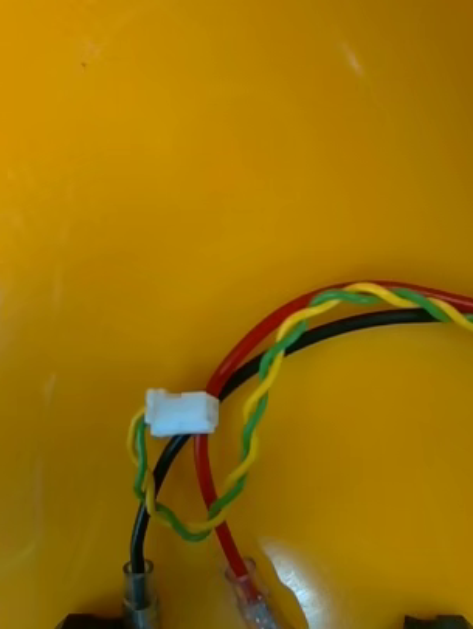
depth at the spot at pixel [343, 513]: 91 millimetres
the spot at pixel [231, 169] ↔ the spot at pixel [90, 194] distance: 18 millimetres
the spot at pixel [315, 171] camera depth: 76 millimetres
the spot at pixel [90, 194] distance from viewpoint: 79 millimetres
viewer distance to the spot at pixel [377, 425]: 86 millimetres
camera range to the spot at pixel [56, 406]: 88 millimetres
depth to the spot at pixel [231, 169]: 77 millimetres
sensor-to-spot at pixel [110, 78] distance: 74 millimetres
